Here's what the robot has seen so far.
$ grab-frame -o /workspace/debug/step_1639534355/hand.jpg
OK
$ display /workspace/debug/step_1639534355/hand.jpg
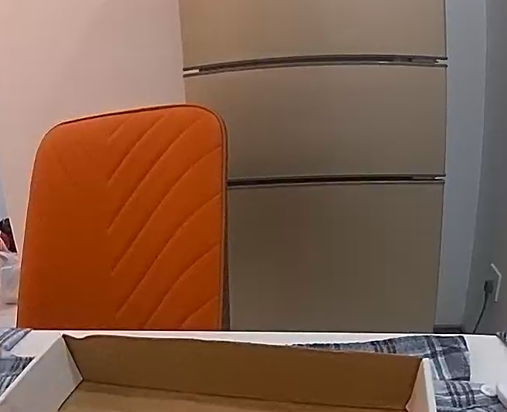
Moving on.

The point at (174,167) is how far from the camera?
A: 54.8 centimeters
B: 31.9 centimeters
A: 54.8 centimeters

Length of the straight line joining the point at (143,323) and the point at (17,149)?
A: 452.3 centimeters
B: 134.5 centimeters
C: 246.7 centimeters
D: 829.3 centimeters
B: 134.5 centimeters

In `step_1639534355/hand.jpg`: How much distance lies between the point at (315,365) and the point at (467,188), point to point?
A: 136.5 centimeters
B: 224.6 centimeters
A: 136.5 centimeters

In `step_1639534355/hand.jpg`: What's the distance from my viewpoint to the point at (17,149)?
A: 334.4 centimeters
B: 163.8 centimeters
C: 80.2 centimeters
B: 163.8 centimeters

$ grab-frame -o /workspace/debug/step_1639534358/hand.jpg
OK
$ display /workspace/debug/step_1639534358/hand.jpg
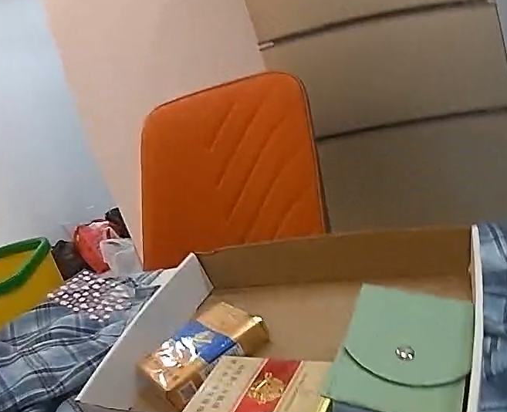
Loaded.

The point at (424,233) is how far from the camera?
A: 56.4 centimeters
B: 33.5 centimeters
B: 33.5 centimeters

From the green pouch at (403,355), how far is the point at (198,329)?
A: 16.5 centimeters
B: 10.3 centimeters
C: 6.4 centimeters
A: 16.5 centimeters

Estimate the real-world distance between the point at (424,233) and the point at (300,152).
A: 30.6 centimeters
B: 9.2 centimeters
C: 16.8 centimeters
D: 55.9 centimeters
A: 30.6 centimeters

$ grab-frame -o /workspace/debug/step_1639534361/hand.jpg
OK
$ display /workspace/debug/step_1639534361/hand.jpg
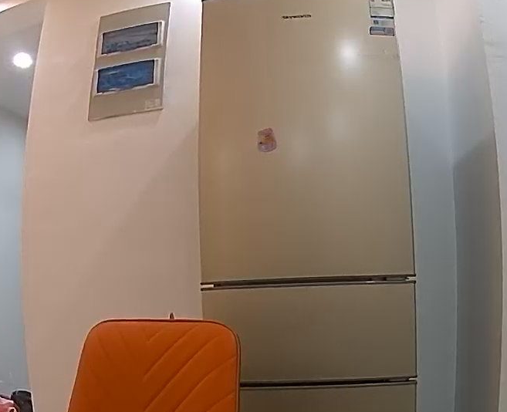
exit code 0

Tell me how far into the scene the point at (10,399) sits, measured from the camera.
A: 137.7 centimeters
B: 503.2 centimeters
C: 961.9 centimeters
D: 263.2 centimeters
D: 263.2 centimeters

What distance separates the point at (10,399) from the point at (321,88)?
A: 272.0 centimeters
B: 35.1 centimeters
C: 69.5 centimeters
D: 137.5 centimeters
A: 272.0 centimeters

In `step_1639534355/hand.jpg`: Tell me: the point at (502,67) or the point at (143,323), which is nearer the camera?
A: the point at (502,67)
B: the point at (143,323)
B: the point at (143,323)

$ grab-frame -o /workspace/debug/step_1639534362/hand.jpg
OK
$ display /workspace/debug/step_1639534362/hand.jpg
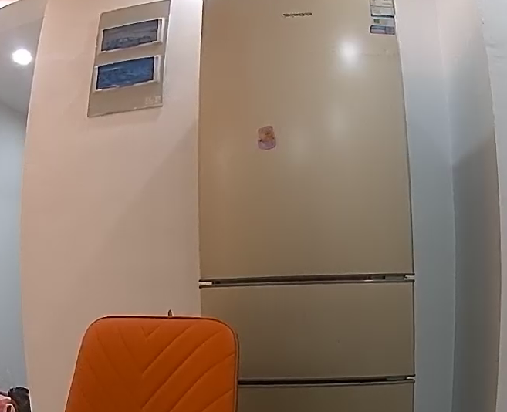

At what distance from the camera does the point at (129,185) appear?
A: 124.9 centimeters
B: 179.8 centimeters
B: 179.8 centimeters

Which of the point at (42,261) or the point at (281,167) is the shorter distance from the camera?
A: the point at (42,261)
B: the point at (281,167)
B: the point at (281,167)

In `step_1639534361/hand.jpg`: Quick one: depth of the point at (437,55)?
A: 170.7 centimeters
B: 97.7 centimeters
A: 170.7 centimeters

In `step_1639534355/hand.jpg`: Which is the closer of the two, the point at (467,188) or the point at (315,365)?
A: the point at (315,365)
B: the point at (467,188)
A: the point at (315,365)

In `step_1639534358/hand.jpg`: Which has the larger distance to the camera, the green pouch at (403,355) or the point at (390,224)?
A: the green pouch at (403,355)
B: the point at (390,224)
B: the point at (390,224)

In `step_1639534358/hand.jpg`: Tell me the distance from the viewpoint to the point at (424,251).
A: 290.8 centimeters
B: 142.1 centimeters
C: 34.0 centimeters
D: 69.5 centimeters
C: 34.0 centimeters

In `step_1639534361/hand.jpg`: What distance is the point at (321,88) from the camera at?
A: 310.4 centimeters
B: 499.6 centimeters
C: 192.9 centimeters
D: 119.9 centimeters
D: 119.9 centimeters

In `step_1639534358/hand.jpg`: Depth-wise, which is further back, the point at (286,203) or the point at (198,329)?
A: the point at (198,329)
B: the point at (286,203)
B: the point at (286,203)

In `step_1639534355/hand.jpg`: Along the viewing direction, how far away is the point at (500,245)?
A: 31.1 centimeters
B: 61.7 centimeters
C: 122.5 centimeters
C: 122.5 centimeters

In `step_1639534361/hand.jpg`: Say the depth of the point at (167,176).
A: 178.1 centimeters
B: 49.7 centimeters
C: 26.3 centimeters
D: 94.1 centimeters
A: 178.1 centimeters

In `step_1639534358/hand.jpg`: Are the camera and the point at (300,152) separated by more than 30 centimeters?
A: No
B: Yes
B: Yes

